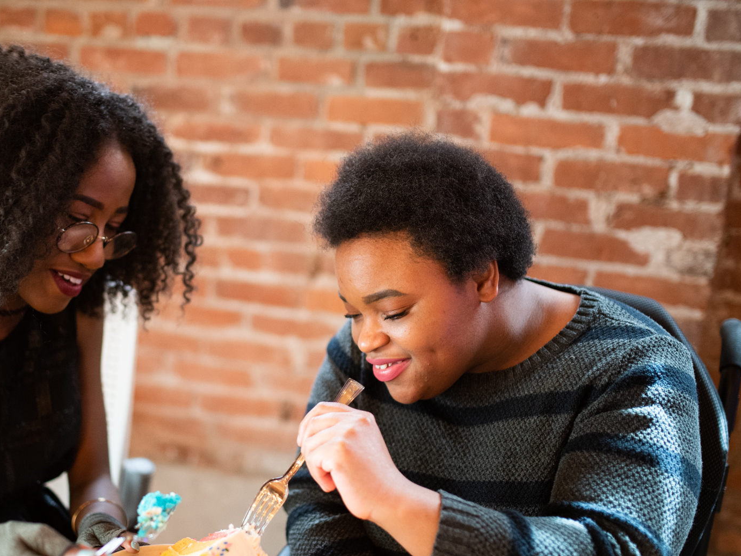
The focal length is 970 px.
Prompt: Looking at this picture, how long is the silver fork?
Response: 186 mm.

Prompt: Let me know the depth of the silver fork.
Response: 1031 mm.

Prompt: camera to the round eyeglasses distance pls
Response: 1116 mm.

